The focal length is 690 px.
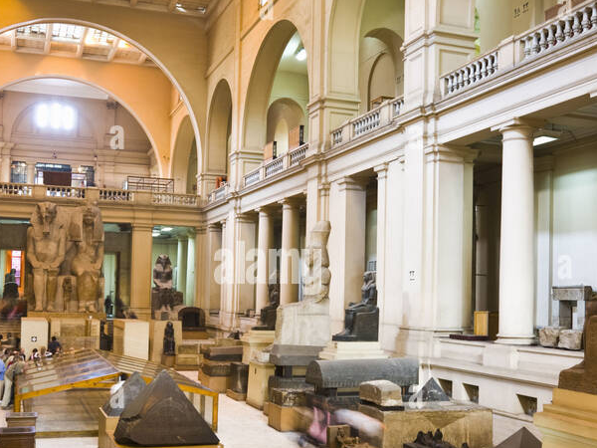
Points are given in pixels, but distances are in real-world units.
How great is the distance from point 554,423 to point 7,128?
39.4 metres

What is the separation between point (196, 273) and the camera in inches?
1273

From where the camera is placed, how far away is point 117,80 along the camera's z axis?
37199 millimetres

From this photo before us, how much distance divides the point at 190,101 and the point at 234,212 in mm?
7276

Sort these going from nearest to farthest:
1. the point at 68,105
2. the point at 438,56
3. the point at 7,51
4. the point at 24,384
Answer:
the point at 24,384 < the point at 438,56 < the point at 7,51 < the point at 68,105

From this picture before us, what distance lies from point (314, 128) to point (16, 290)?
17.1 metres

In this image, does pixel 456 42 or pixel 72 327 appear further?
pixel 72 327

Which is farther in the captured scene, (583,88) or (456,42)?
(456,42)

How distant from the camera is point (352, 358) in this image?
40.7 ft

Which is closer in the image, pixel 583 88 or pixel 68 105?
pixel 583 88

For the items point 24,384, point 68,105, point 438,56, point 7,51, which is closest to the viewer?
point 24,384

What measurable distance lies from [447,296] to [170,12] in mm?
23313

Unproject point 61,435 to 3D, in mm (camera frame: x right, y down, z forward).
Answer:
(-3549, 3147, 9815)

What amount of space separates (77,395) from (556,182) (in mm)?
11707

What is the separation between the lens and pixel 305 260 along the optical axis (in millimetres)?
15211

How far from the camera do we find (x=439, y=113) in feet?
47.5

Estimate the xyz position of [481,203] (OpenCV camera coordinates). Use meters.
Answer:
(5.02, -0.50, 19.52)

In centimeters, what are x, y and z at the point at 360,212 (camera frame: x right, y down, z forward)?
(167, -26, 1903)

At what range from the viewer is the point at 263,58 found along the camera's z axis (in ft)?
86.8

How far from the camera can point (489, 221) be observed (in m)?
19.4

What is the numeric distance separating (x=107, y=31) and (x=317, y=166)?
16177 mm

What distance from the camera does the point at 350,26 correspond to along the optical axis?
20.2 meters

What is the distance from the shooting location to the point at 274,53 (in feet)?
86.6
